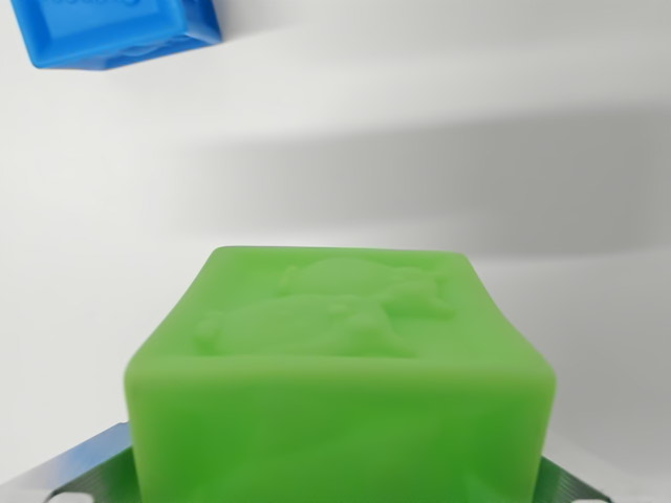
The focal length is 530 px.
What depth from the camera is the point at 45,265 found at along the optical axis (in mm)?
249

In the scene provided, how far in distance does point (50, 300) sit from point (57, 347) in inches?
0.97

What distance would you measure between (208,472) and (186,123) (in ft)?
0.60

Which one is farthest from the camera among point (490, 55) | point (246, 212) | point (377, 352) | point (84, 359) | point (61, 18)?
point (84, 359)

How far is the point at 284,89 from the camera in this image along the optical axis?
0.23 m

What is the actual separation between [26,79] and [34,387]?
14.8cm

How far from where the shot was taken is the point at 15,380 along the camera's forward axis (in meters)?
0.27

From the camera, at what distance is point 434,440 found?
7.5cm

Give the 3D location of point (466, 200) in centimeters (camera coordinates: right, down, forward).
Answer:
(5.5, -2.4, 23.8)

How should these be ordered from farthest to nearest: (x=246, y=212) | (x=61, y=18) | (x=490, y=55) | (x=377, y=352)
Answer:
(x=246, y=212) > (x=490, y=55) > (x=61, y=18) > (x=377, y=352)

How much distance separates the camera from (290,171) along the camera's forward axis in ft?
0.77

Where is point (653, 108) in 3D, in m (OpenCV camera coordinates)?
(0.131, -0.061, 0.226)

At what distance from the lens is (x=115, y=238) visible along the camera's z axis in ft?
0.80

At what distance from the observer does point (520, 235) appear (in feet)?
0.79

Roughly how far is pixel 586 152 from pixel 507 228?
4.6 centimetres

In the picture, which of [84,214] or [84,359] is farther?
[84,359]

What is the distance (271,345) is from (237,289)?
19 mm

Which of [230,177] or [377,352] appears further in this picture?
[230,177]

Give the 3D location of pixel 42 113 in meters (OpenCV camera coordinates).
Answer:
(-0.129, -0.060, 0.230)

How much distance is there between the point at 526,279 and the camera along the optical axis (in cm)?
24.8

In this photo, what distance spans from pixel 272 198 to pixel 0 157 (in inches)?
4.73

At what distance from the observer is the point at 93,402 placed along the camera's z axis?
0.27 metres

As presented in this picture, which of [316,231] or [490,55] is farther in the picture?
[316,231]
